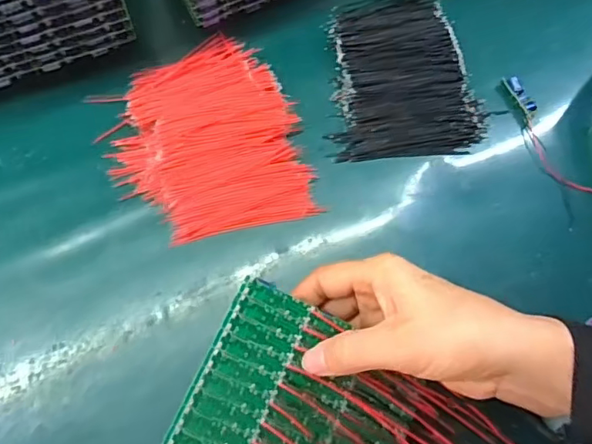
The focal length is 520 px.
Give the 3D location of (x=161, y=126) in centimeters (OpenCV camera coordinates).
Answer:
(-10.3, -7.7, 40.3)

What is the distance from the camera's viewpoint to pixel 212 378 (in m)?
0.307

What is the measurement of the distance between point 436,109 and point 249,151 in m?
0.153

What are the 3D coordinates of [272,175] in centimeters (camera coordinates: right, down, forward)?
(-1.7, -3.8, 39.5)

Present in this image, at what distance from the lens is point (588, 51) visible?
42.4cm

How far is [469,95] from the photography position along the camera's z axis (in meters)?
0.407

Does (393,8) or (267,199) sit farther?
(393,8)

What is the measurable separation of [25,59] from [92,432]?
28.1cm

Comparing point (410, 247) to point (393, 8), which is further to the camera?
point (393, 8)

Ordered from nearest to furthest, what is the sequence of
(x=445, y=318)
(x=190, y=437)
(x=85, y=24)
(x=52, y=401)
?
(x=445, y=318)
(x=190, y=437)
(x=52, y=401)
(x=85, y=24)

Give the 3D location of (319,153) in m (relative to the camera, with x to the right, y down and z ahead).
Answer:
(0.019, -0.056, 0.404)

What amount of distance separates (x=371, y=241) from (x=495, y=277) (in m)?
0.092

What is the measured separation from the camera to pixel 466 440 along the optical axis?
326mm

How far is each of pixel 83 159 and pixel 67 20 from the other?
0.354 ft

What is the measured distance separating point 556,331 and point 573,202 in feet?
0.498

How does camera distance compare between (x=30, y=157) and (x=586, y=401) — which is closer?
(x=586, y=401)

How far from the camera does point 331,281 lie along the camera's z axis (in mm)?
321

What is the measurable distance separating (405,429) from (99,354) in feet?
0.665

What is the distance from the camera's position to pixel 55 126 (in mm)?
424

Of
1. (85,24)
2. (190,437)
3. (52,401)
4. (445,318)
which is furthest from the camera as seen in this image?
(85,24)

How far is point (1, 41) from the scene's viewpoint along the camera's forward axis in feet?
1.269

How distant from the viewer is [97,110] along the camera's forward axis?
422mm

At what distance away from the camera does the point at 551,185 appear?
0.388 m
